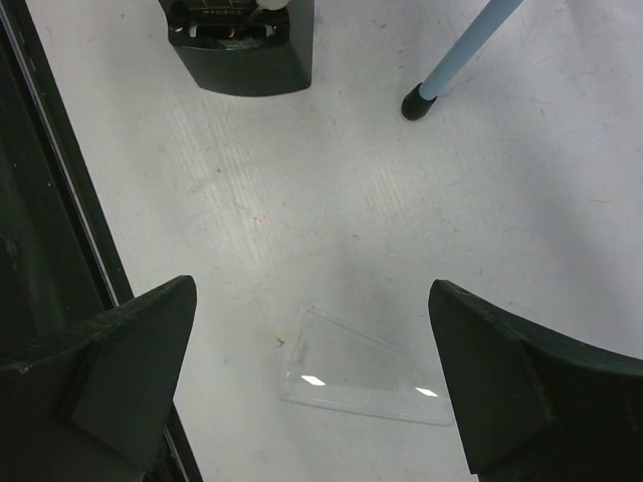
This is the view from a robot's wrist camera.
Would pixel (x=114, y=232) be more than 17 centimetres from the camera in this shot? yes
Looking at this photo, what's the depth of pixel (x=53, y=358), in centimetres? 7.2 centimetres or so.
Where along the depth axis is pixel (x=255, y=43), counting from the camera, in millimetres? The depth is 247 millimetres.
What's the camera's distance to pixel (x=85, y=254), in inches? It's roughly 13.3 inches from the lens.
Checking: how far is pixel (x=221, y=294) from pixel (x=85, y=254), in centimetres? My estimate is 12.5 centimetres.
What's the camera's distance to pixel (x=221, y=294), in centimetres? It's about 32.6 centimetres away.
